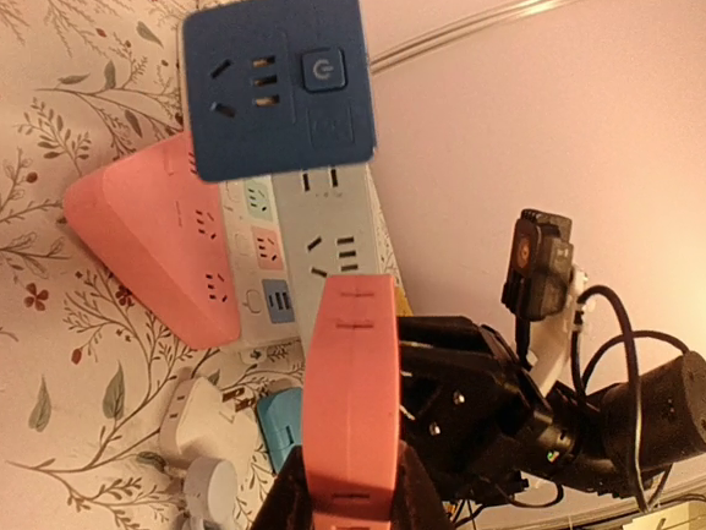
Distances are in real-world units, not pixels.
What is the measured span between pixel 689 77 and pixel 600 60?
0.659ft

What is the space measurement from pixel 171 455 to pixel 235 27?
218mm

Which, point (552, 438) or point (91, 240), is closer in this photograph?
point (91, 240)

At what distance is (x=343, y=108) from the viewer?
0.13 metres

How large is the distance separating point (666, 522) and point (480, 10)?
1140 mm

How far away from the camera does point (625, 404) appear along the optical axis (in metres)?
0.18

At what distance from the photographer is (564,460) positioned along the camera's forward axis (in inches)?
8.16

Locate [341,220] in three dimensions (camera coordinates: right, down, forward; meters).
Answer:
(-0.005, -0.021, 0.194)

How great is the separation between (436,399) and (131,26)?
0.35m

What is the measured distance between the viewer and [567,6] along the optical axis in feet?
2.26

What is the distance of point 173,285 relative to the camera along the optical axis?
20.7cm

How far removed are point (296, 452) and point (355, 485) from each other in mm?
22

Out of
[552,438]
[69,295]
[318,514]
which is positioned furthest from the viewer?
[552,438]

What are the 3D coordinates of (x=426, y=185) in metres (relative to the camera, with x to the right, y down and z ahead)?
(0.145, -0.156, 0.803)

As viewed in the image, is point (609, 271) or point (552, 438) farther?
point (609, 271)

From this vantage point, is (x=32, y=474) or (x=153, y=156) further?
(x=153, y=156)

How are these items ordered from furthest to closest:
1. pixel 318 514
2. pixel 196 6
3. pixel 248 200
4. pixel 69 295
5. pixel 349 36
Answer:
pixel 196 6 → pixel 248 200 → pixel 69 295 → pixel 349 36 → pixel 318 514

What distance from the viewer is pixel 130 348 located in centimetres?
21.0

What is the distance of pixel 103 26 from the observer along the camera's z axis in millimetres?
237

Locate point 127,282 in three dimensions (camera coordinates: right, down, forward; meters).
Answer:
(-0.120, 0.010, 0.200)

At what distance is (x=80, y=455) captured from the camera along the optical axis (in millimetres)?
158

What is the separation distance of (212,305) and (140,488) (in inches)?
4.53

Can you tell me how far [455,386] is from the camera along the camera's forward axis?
7.54 inches
